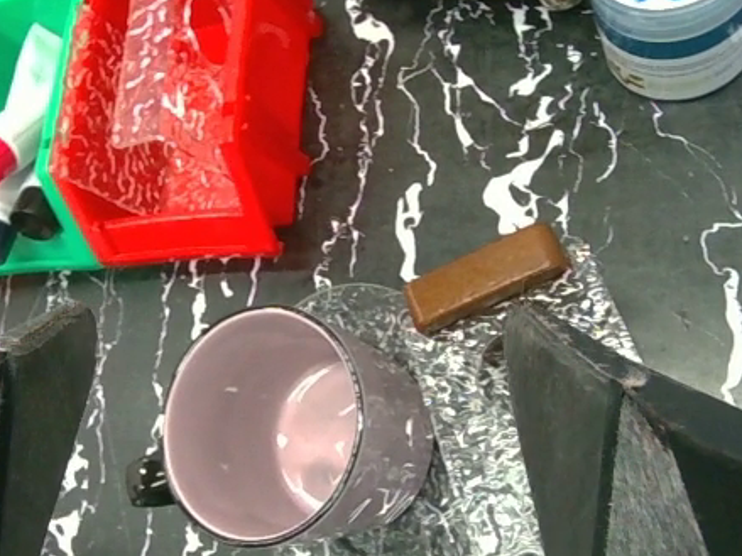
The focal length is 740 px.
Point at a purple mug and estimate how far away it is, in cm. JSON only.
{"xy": [289, 463], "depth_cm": 34.6}
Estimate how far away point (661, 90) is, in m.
0.321
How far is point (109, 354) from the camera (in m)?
0.437
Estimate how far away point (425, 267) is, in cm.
36.0
